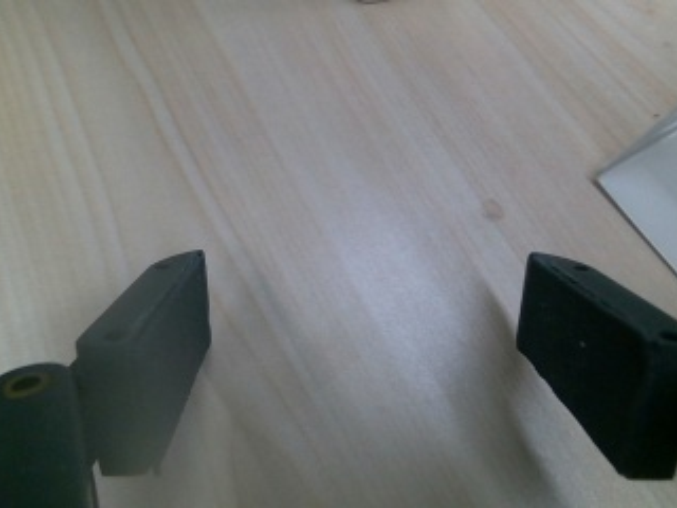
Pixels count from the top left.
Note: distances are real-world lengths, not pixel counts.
**Question:** What's the as-the-crow-flies distance from the spot at pixel x=489, y=119 to the spot at pixel x=650, y=257?
**Answer:** 55 mm.

**Question:** What's the as-the-crow-flies distance from the spot at pixel x=104, y=111 to the spot at pixel x=235, y=30?
**Answer:** 47 mm.

**Question:** What's the as-the-crow-flies distance from the spot at pixel x=639, y=58 to the spot at pixel x=138, y=155?
**Answer:** 153 mm.

**Question:** Report the depth value at the spot at pixel x=235, y=30.
**Answer:** 142 mm.

**Question:** What distance separates the spot at pixel x=138, y=155 from the camera?
**Answer:** 124 mm.

**Question:** From this vantage point, how far off is the spot at pixel x=233, y=271?
**Answer:** 114 mm.

**Question:** Could you estimate how far the spot at pixel x=489, y=119 is from the camera?
**Answer:** 133 mm.

**Question:** i need the depth for the spot at pixel x=650, y=257
**Answer:** 120 mm.

